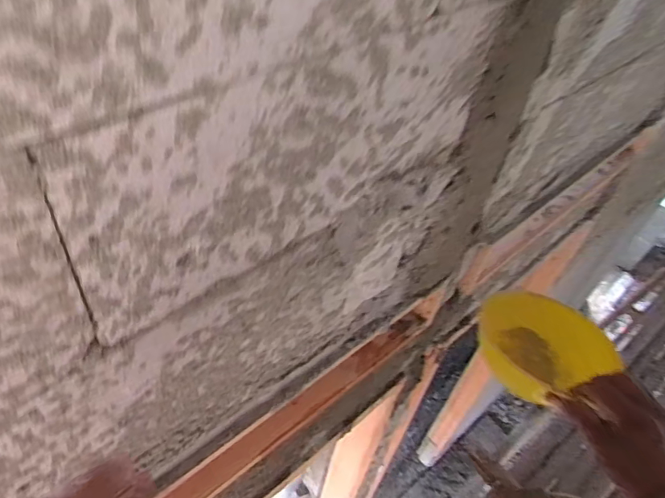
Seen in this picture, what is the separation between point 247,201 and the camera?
0.419 m

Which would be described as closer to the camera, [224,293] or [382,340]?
[224,293]

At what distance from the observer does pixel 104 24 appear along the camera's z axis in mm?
254

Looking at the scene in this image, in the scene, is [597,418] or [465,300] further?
[465,300]

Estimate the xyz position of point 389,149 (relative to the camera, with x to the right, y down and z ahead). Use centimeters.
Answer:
(6.2, -10.8, 53.8)

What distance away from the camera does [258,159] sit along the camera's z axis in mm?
400

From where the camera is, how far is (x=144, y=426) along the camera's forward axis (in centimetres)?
51.0

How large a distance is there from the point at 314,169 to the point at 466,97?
0.239 m

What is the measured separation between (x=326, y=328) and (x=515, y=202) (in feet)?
1.678

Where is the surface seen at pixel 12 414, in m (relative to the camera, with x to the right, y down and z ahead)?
(-0.247, 0.128, 0.366)

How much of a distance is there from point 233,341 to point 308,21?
33.9 centimetres

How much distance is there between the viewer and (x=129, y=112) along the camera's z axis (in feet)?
0.962

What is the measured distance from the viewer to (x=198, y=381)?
0.535 meters

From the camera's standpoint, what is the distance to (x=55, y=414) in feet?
1.317

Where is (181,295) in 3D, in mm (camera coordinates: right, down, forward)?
(-135, 42, 430)

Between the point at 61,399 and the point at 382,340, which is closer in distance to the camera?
the point at 61,399

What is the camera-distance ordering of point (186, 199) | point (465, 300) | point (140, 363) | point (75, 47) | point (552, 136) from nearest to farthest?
point (75, 47), point (186, 199), point (140, 363), point (552, 136), point (465, 300)

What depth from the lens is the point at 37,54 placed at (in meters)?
0.239

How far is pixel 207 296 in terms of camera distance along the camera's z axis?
1.504 feet

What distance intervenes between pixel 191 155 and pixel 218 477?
61.9 centimetres

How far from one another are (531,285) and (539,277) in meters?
0.038

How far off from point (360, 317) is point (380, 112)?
1.207 ft

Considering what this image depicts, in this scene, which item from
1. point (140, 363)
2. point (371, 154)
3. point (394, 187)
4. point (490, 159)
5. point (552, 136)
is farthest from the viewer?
point (552, 136)
